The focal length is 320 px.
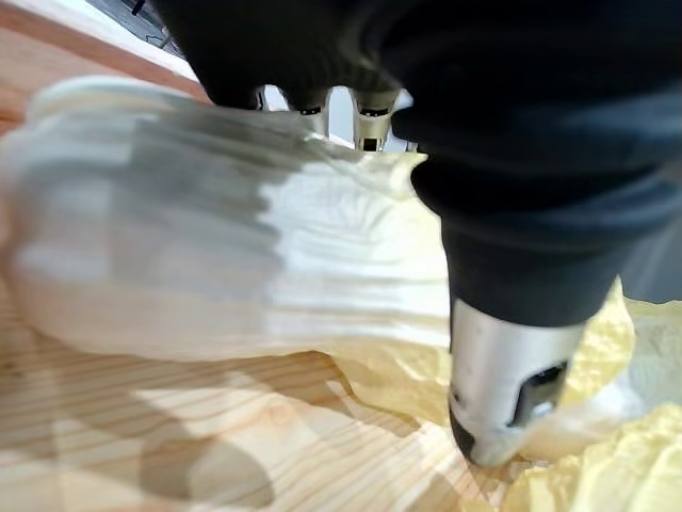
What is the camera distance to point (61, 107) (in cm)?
9.4

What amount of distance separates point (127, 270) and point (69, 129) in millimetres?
44

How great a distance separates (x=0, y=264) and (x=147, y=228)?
0.037 meters

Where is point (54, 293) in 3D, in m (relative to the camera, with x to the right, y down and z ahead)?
(-0.076, 0.007, 0.083)

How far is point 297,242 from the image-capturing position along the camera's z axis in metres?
0.113

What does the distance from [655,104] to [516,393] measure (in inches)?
2.36

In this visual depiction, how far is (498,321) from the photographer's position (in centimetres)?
6.8

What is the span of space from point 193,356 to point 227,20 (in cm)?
9.2

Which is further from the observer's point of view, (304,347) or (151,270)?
(304,347)

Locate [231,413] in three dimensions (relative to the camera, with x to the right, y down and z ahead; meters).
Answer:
(-0.044, 0.054, 0.119)

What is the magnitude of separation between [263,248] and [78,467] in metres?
0.077

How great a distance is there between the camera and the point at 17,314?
0.097 metres

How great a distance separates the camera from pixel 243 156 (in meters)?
0.111

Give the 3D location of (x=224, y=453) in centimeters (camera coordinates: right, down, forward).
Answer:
(-4.3, 6.4, 10.9)

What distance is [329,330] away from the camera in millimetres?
118

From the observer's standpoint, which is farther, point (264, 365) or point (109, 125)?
point (264, 365)

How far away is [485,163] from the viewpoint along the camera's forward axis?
5.3 centimetres

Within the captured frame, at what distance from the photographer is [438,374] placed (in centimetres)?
14.0

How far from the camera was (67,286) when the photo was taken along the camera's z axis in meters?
0.083

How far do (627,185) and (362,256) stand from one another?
0.082 meters
